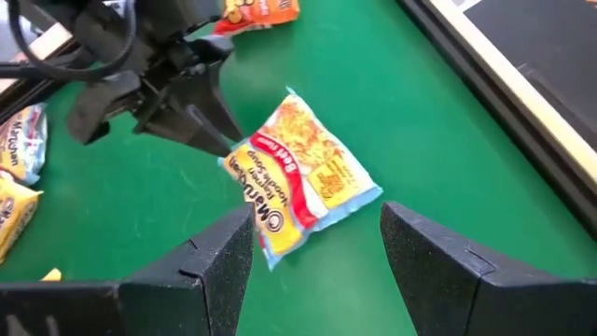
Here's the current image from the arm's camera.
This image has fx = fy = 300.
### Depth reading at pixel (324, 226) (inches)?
Estimated at 10.5 inches.

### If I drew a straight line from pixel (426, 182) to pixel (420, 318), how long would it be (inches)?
Close to 8.5 inches.

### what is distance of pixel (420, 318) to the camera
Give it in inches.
Its depth is about 3.2 inches.

